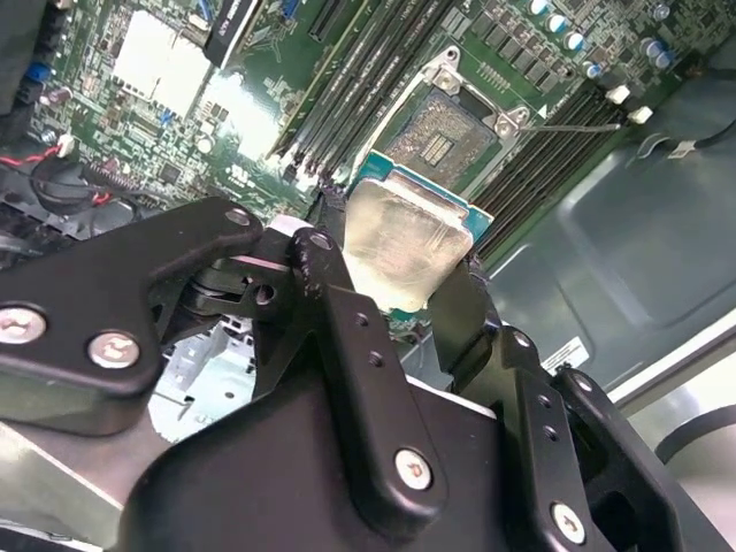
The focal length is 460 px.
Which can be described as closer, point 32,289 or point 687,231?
point 32,289

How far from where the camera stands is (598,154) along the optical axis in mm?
286

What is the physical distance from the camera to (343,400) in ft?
0.231

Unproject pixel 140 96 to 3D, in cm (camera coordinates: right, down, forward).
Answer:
(-13.1, -10.4, 26.4)

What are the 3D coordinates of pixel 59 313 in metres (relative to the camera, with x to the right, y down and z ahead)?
(-0.041, 0.005, 0.060)

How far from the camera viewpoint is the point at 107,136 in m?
0.283

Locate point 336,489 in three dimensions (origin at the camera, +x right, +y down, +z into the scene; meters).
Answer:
(-0.004, 0.029, 0.062)

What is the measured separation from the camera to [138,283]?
0.072m

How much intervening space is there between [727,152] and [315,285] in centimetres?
23.3

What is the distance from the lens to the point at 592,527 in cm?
6.8

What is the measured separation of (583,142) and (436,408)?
25.4 centimetres

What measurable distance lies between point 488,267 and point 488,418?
256 millimetres

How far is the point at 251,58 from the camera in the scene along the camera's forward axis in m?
0.257

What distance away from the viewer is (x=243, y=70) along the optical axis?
261 millimetres

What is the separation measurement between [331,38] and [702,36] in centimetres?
20.4

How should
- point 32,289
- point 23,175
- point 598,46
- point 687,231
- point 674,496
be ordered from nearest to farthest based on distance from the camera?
1. point 32,289
2. point 674,496
3. point 687,231
4. point 598,46
5. point 23,175

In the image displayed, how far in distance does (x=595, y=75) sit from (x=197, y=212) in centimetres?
24.5

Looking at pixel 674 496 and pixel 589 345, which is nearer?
pixel 674 496

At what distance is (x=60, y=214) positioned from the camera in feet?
0.965

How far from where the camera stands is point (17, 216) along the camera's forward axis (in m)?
0.277

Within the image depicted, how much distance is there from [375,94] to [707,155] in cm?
17.8

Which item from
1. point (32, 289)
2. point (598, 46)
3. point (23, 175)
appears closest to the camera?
point (32, 289)

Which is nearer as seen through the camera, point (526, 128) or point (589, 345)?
point (589, 345)
